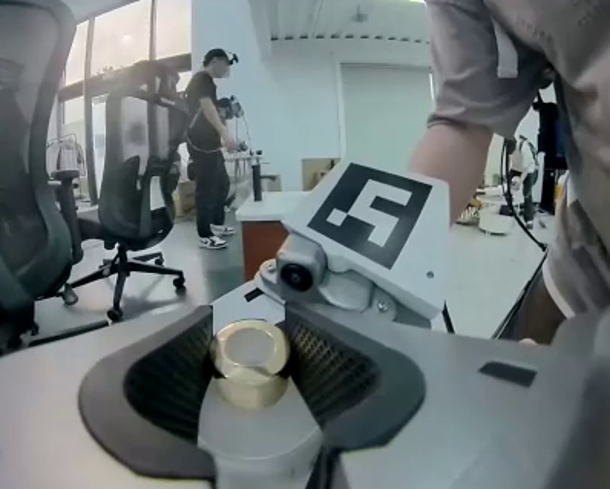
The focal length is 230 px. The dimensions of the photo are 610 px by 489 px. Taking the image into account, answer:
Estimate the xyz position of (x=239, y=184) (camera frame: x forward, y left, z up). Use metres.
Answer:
(2.784, 0.817, 0.754)

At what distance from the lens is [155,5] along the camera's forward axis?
2.03 m

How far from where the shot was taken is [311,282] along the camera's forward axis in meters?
0.12

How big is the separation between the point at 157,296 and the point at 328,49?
3.69 meters

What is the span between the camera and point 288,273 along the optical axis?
0.12 metres

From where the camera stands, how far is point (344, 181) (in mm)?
132

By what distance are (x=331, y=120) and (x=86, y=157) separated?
163.11 inches

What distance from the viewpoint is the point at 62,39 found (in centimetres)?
17.3

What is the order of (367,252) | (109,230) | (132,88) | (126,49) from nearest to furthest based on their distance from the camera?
(367,252) < (132,88) < (109,230) < (126,49)

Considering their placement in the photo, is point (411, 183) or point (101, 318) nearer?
point (411, 183)

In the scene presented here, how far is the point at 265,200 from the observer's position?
108.9 cm

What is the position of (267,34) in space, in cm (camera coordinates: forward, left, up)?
(208.3, 32.9, 253.1)

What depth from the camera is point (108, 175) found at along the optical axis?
2.120 feet

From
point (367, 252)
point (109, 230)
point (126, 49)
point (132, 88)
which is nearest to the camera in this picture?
point (367, 252)

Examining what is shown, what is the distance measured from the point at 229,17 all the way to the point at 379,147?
9.967 ft

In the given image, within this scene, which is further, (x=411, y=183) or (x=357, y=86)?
(x=357, y=86)

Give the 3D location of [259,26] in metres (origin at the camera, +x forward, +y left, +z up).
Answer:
(1.867, 0.383, 2.430)

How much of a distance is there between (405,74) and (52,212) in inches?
171.11

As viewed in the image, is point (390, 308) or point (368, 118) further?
point (368, 118)

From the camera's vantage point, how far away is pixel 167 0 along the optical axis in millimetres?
2049

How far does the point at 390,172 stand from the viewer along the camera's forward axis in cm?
12.6

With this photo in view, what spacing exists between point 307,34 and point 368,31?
90.3cm

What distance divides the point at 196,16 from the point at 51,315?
4031 millimetres
